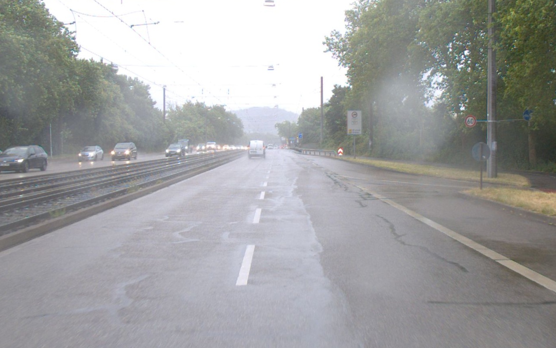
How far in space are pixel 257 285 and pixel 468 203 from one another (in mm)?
11490

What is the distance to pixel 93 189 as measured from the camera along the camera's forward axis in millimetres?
24349

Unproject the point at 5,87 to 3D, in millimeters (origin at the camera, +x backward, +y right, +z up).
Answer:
(-60170, -22933, 6937)

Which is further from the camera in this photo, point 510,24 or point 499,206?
point 510,24

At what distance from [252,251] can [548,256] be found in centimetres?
412

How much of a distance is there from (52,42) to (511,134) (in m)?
46.2

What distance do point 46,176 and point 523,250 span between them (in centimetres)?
2540

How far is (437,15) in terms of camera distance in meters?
45.0

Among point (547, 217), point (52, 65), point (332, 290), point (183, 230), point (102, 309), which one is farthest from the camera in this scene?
point (52, 65)

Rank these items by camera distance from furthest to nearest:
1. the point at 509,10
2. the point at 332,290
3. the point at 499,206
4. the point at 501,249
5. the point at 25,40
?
the point at 25,40, the point at 509,10, the point at 499,206, the point at 501,249, the point at 332,290

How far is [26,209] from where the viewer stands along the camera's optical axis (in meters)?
17.3

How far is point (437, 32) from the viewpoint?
4315cm

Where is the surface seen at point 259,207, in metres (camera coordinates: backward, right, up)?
(-16.78, -0.44, -0.75)

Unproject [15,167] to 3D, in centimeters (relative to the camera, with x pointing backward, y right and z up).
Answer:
(-3981, -1458, 35)

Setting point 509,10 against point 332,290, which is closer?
point 332,290

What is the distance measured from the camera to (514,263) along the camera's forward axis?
29.9 feet

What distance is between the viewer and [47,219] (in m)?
14.6

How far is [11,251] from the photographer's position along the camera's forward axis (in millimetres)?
9851

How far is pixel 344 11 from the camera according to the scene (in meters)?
77.1

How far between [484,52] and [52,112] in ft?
164

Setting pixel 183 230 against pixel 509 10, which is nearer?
pixel 183 230

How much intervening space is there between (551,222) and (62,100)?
6912cm

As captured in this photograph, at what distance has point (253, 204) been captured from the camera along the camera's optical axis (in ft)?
57.5
